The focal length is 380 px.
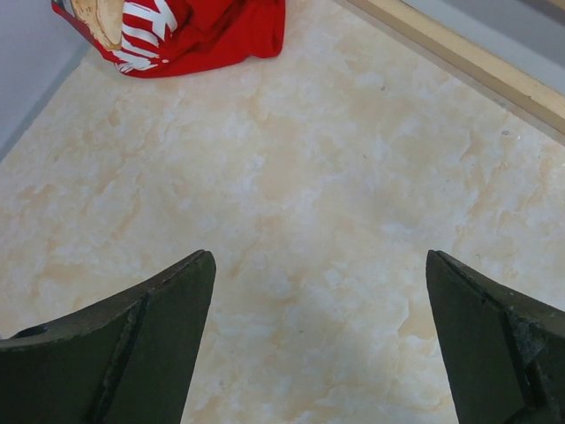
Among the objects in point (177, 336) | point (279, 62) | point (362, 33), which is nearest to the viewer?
point (177, 336)

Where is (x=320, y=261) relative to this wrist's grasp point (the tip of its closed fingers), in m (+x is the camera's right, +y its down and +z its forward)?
(0.019, 0.023, 0.183)

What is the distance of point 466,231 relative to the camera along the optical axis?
293 millimetres

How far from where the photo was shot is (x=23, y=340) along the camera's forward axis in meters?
0.071

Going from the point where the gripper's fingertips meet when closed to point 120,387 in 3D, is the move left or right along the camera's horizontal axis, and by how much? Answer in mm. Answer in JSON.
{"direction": "left", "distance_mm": 49}

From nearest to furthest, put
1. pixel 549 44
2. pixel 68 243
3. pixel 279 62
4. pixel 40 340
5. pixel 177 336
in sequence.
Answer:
pixel 40 340 → pixel 177 336 → pixel 549 44 → pixel 279 62 → pixel 68 243

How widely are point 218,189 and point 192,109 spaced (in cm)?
9.1

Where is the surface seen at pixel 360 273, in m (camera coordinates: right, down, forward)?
(0.066, 0.052, 0.318)

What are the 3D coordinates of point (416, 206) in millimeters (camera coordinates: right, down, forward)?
(112, -5, 309)

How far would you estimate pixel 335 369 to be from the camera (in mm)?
315

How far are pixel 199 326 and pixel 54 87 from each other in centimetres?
44.6

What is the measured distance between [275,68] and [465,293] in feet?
1.043

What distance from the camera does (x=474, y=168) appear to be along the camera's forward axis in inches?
11.69

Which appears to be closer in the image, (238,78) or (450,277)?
(450,277)

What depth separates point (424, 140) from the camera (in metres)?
0.314

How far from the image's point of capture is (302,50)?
36.4 cm

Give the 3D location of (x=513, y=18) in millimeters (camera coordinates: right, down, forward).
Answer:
(193, -163, 300)

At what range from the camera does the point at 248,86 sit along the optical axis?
0.379 metres

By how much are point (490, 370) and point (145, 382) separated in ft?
0.278

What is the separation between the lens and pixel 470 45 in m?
0.303

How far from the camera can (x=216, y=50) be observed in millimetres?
376

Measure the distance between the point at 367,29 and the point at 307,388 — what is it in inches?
12.71

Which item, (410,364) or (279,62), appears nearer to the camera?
(410,364)

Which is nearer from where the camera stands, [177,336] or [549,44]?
[177,336]

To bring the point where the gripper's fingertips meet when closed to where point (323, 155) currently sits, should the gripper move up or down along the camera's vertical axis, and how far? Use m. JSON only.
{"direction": "up", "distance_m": 0.070}

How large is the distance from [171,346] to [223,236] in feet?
0.841

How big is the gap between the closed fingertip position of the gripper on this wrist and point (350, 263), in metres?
0.181
